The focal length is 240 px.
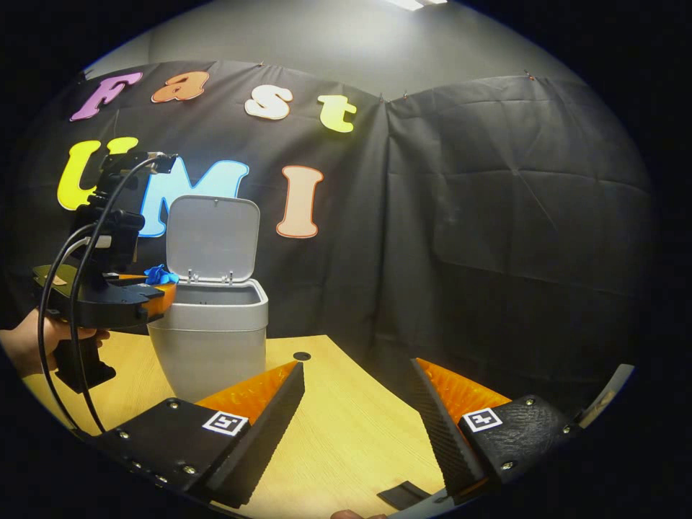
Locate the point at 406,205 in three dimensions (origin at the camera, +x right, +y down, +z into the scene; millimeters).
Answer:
(255, -261, 933)

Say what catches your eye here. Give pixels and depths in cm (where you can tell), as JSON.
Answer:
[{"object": "wad", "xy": [159, 274]}, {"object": "light wooden desk", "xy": [342, 432], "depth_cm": 35.3}]

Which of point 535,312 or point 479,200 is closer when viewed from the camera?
point 535,312

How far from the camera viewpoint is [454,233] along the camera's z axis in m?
0.805

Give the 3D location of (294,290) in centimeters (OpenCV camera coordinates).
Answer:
(-19.2, 13.1, 83.2)

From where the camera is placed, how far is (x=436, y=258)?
2.807 feet

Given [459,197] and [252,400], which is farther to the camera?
[459,197]

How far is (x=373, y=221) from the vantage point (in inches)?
38.35

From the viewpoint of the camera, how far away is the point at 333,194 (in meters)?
0.886

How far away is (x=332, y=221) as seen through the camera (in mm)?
897

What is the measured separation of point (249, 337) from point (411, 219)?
2.662 ft

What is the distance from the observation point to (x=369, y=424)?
0.385m

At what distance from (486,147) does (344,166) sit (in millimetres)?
608

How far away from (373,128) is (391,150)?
171 mm

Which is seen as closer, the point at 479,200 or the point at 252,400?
the point at 252,400

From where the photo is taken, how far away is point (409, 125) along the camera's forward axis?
0.936 m

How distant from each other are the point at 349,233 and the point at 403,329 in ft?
1.675

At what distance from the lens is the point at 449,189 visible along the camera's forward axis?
813 mm
